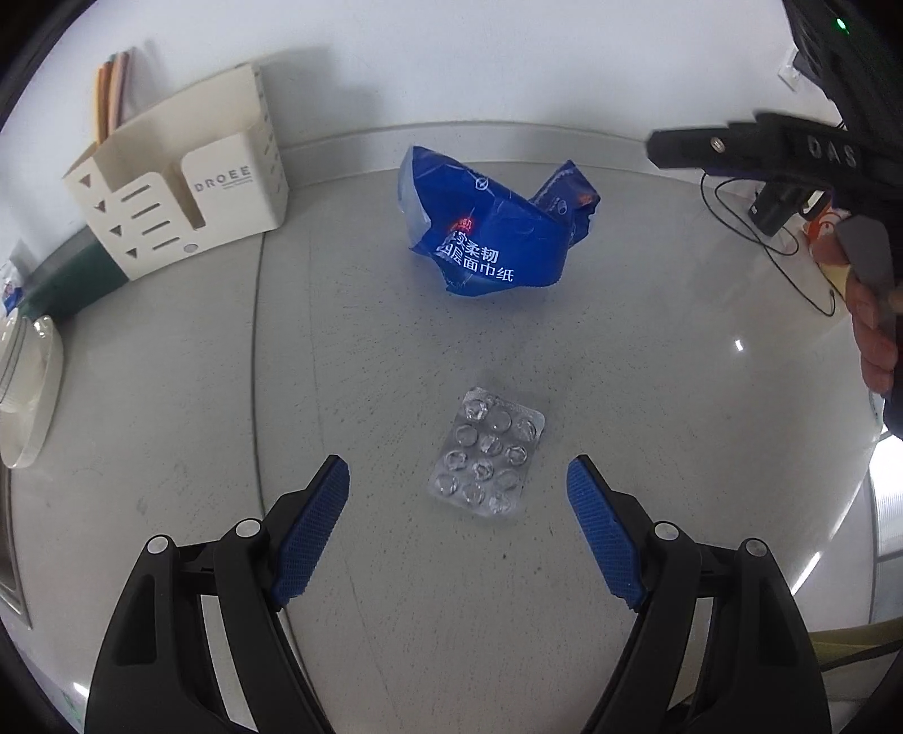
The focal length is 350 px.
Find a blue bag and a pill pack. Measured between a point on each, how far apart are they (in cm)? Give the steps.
Blue bag: at (487, 238), depth: about 19.6 cm
Pill pack: at (481, 467), depth: about 21.1 cm
Difference in the image plane: about 13.9 cm
Depth difference = 21.1 - 19.6 = 1.5 cm
Straight-line distance = sqrt(difference in the image plane^2 + depth difference^2) = sqrt(13.9^2 + 1.5^2) = 14.0 cm
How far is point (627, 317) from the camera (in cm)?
27.3
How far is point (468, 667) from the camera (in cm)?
15.6
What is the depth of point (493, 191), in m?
0.171
